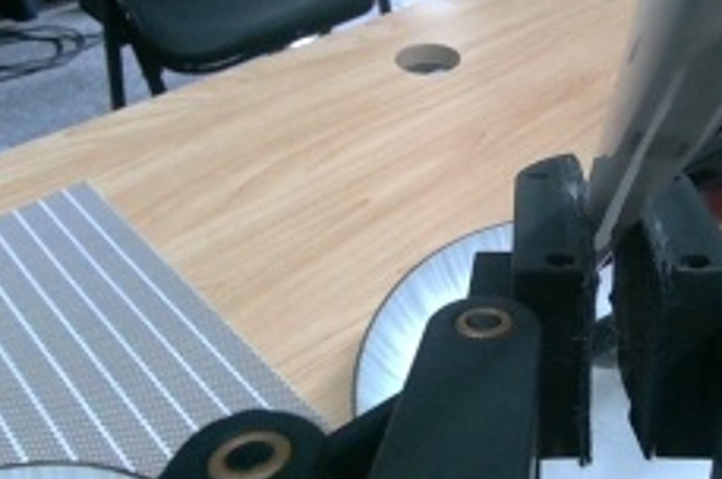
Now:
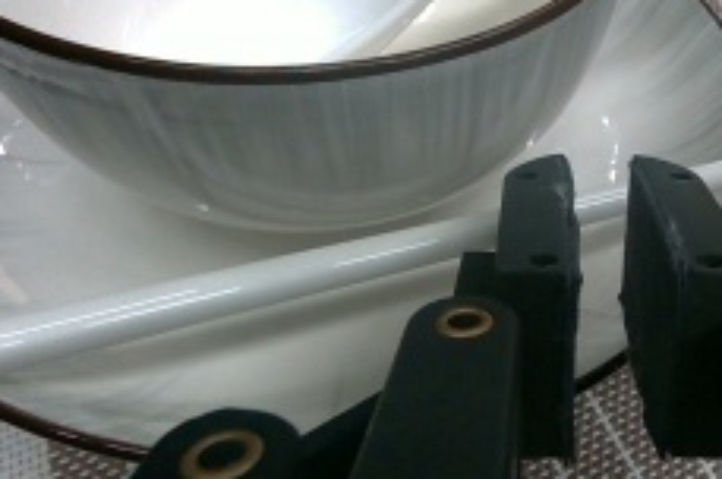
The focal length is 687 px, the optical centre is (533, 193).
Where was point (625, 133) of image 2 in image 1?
out of view
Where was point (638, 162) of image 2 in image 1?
moved
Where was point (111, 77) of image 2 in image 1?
out of view
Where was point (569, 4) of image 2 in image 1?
out of view
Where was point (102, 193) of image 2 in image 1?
out of view
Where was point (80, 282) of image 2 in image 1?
out of view
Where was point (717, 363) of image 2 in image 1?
on the gripper
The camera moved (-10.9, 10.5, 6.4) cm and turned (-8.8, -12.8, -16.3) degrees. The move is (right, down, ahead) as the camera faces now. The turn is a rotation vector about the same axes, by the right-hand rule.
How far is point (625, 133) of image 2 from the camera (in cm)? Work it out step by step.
Same point in image 1: out of view, so can't triangulate
Estimated depth ≈ 17.4 cm
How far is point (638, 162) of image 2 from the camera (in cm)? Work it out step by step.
Same point in image 1: it moved, so can't triangulate
Estimated depth ≈ 9.9 cm
